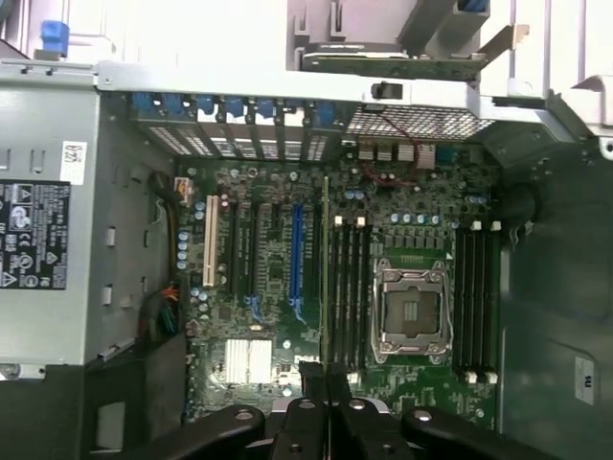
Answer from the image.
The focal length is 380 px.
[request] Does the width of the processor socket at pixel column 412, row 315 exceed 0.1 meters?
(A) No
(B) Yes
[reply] A
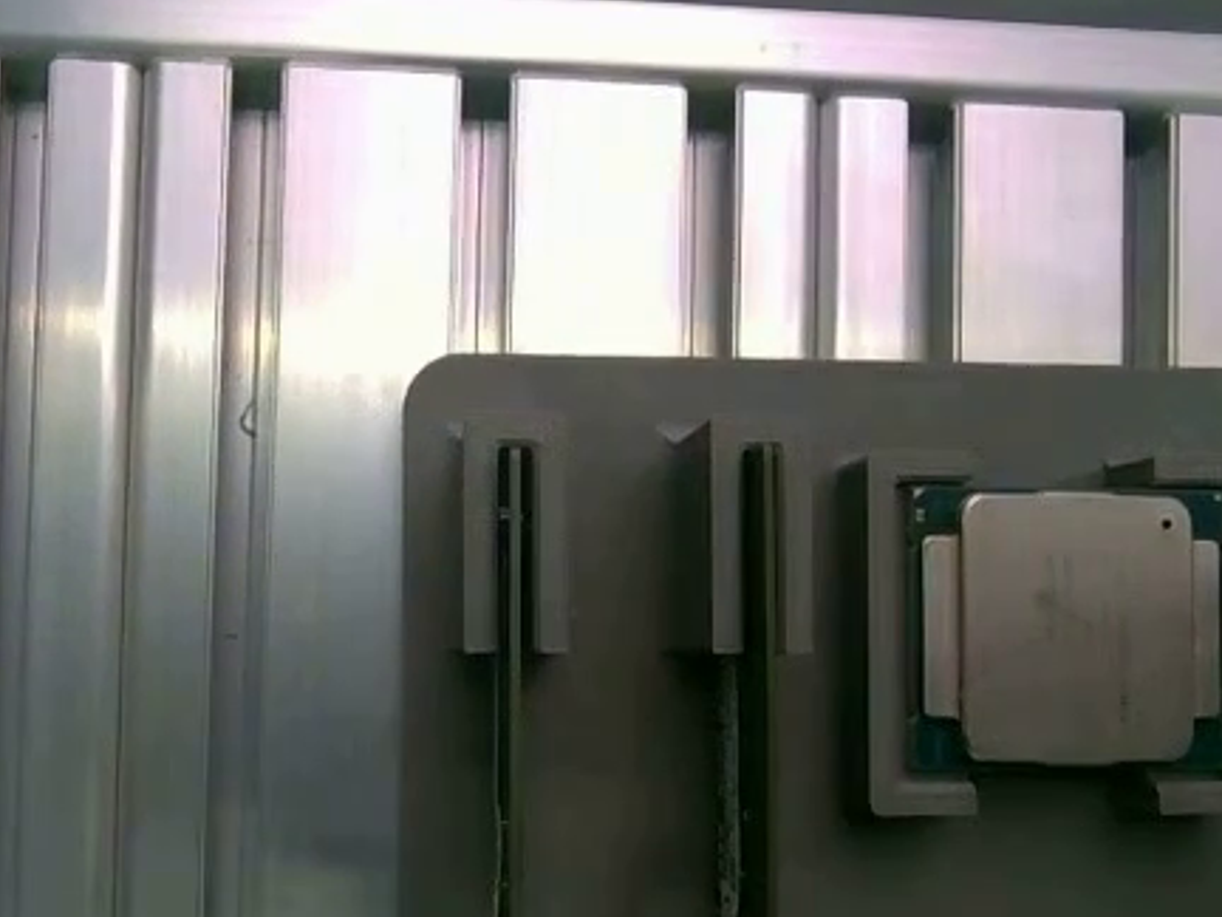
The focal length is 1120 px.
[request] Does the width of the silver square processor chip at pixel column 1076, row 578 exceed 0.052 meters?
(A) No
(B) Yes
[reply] A
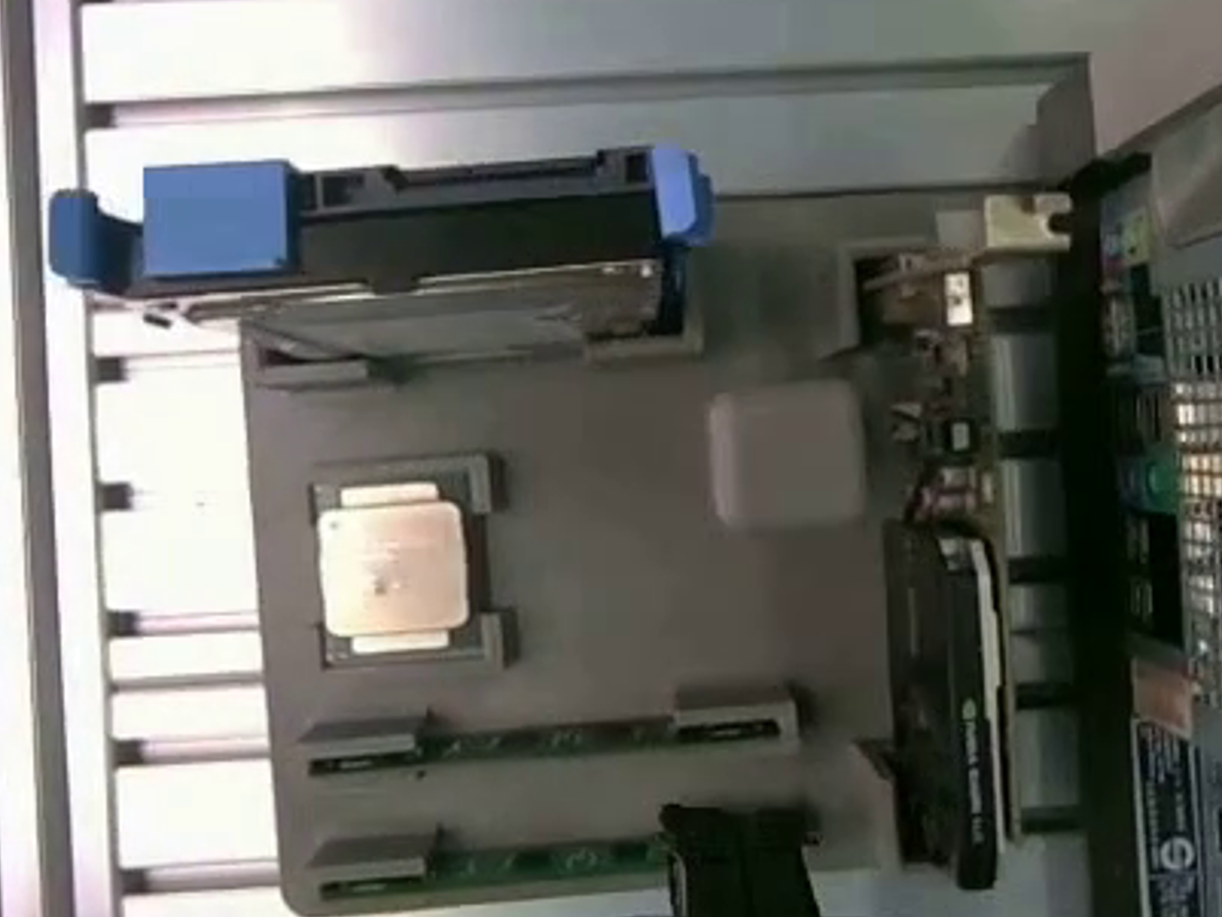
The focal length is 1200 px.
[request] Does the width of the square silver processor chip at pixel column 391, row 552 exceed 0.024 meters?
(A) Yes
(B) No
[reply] A
